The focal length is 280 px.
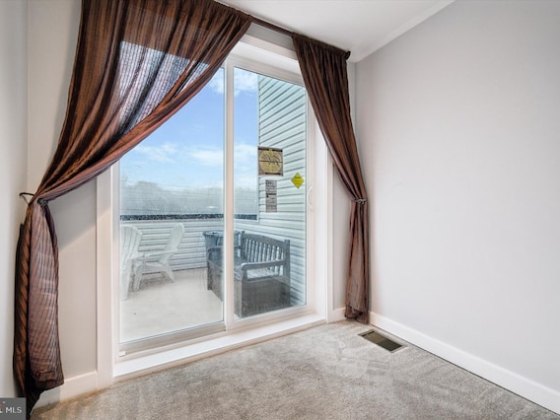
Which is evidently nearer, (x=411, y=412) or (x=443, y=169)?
(x=411, y=412)

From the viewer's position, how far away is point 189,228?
207 cm

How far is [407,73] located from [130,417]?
2823 millimetres

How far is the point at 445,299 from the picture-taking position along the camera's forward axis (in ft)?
6.42

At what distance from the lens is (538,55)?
1.53m

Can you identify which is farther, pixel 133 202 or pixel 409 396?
pixel 133 202

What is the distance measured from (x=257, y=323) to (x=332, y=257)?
857 mm

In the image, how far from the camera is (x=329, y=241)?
249 cm

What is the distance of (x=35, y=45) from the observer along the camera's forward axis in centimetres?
144

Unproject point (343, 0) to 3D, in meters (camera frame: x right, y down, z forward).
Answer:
(0.43, -1.43, 1.92)

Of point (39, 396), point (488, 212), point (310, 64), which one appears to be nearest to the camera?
point (39, 396)

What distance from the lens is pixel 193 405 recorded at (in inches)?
57.3

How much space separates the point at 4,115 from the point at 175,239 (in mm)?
1134

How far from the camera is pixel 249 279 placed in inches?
92.8

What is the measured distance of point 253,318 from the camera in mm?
2321

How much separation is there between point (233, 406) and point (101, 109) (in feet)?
5.76

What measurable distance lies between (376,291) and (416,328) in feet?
1.39

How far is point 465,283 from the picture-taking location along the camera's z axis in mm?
1844

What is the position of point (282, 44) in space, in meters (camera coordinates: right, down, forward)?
(0.02, -1.32, 2.24)

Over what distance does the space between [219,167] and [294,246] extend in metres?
1.00

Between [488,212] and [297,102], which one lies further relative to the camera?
[297,102]

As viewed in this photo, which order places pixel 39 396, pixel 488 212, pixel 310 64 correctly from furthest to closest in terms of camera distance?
pixel 310 64, pixel 488 212, pixel 39 396

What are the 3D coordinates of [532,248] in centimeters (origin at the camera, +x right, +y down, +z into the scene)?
(137, 21, 155)
